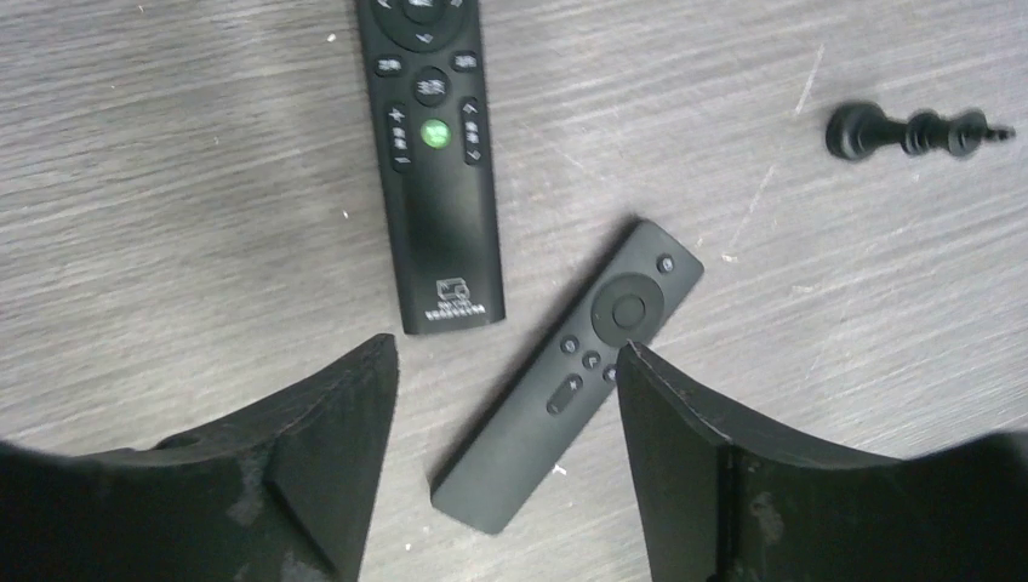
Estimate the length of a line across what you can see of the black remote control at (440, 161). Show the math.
Real span ~ 3.8 cm
Edge pixels: (379, 168), (490, 157)
Span in pixels = sqrt((490 - 379)**2 + (168 - 157)**2) = 112 px
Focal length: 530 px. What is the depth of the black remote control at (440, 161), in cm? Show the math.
Depth = focal length * real span / span in pixels = 530 * 3.8 / 112 = 18.0 cm
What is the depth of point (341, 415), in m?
0.102
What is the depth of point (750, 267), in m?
0.242
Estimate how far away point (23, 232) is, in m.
0.165
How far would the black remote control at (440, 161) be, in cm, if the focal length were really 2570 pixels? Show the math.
Depth = focal length * real span / span in pixels = 2570 * 3.8 / 112 = 87.2 cm
